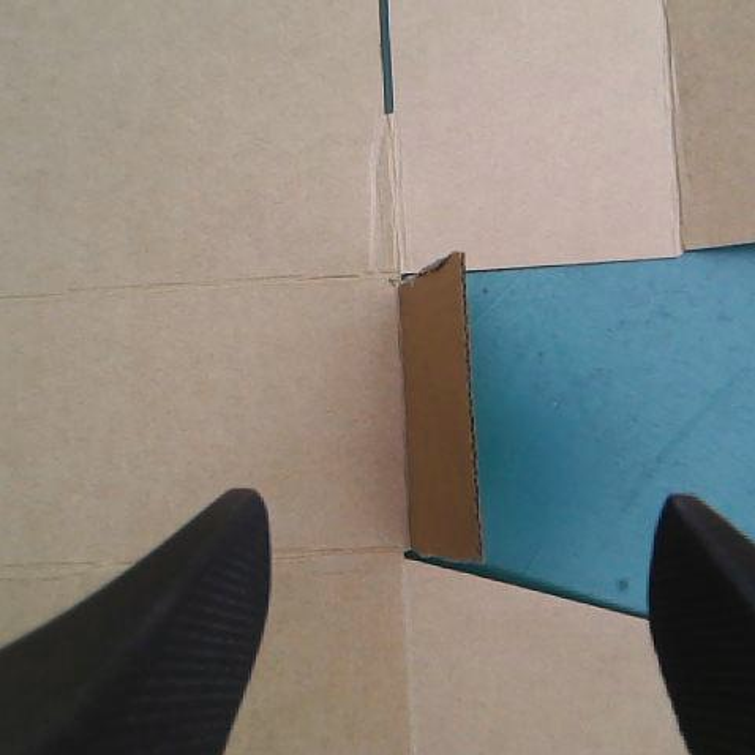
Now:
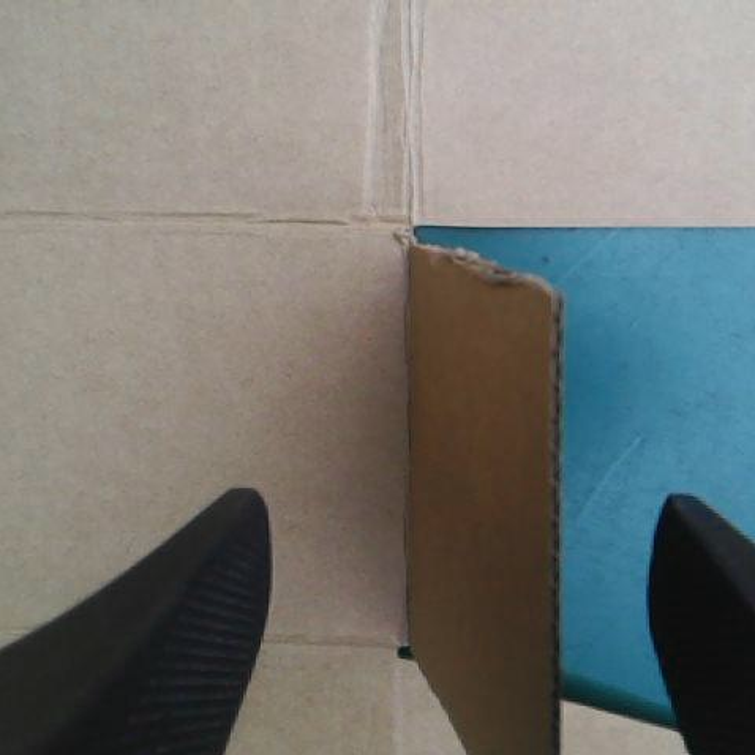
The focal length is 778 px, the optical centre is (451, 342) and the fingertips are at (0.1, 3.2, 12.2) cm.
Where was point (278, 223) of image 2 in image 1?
[318, 279]
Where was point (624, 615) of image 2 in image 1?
[557, 527]
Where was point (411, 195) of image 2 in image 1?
[399, 256]
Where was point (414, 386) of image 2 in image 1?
[405, 368]
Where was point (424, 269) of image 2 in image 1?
[407, 292]
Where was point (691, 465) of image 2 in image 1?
[591, 418]
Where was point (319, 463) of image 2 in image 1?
[347, 429]
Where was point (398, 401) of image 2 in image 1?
[396, 383]
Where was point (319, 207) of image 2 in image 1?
[343, 267]
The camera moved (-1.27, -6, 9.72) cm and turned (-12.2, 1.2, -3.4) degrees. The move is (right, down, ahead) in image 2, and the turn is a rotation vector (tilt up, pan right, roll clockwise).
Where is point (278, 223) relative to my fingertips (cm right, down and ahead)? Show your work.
In image 1: (318, 279)
Lens distortion: small
Without the rotation = (318, 279) rotated by (12.2, -1.2, 3.4) degrees = (304, 97)
Parallax in y = 97 - 223 = -126 px
Pixels from centre = 97 - 342 = -245 px
Depth = (focal length * move down - pixels from centre * move ahead) / parallax = (778 * (-6) - (-245) * 9.72) / (-126) = (-4668 - (-2381.4)) / (-126) = -2286.6 / (-126) = 18.1 cm
Right of the camera = (x - centre x) * depth / focal length = (278 - 451) * 18.1 / 778 = -4.0 cm
Down from the camera = (y - centre y) * depth / focal length = (223 - 342) * 18.1 / 778 = -2.8 cm
From the fingertips = (right, down, depth) - fingertips = (-4.0, -2.8, 18.1) - (0.1, 3.2, 12.2) = (-4.1, -6.0, 5.9) cm
Is that point where the fingertips would close? no
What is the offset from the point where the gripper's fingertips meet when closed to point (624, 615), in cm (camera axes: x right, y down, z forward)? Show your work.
In image 1: (557, 527)
Lens distortion: small
Without the rotation = (557, 527) rotated by (12.2, -1.2, 3.4) degrees = (532, 363)
Parallax in y = 363 - 615 = -252 px
Pixels from centre = 363 - 342 = 21 px
Depth = (focal length * move down - pixels from centre * move ahead) / parallax = (778 * (-6) - 21 * 9.72) / (-252) = (-4668 - 204.12) / (-252) = -4872.12 / (-252) = 19.3 cm
Right of the camera = (x - centre x) * depth / focal length = (624 - 451) * 19.3 / 778 = 4.3 cm
Down from the camera = (y - centre y) * depth / focal length = (615 - 342) * 19.3 / 778 = 6.8 cm
From the fingertips = (right, down, depth) - fingertips = (4.3, 6.8, 19.3) - (0.1, 3.2, 12.2) = (4.2, 3.6, 7.1) cm
Is that point where the fingertips would close? no
